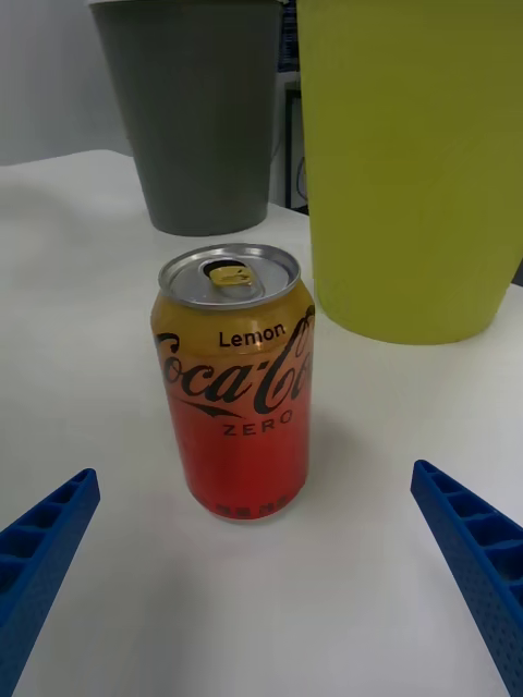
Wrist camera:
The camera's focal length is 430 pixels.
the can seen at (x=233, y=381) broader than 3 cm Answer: Yes
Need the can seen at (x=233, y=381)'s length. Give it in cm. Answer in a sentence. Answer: Judging from the image, the can seen at (x=233, y=381) is about 13.4 cm long.
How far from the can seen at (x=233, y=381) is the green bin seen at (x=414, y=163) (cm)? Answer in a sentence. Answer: Between the green bin seen at (x=414, y=163) and the can seen at (x=233, y=381), the distance is 18.4 cm.
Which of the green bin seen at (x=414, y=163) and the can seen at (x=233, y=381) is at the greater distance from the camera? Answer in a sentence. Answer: Between the green bin seen at (x=414, y=163) and the can seen at (x=233, y=381), the one lying at greater depth is the green bin.
